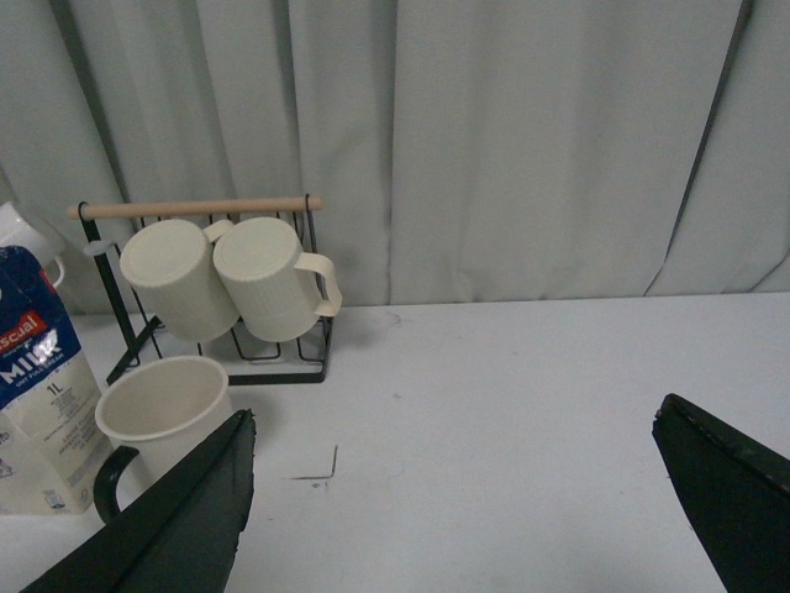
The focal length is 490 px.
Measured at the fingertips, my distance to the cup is 387mm.
